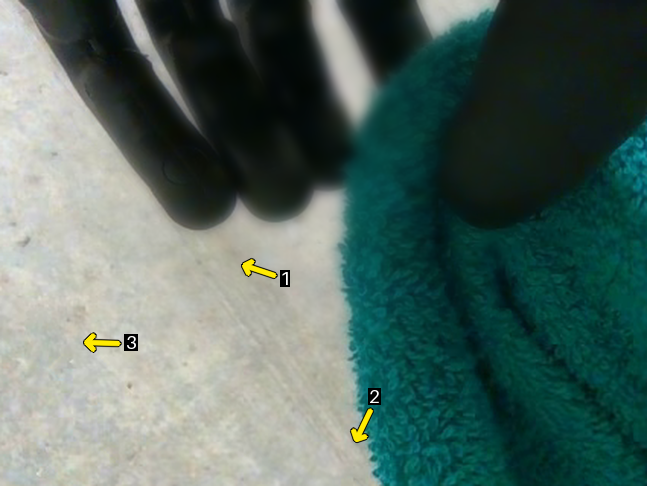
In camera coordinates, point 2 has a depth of 670 mm.
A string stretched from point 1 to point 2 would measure 231 mm.
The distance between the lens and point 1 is 653 mm.
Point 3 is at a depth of 588 mm.
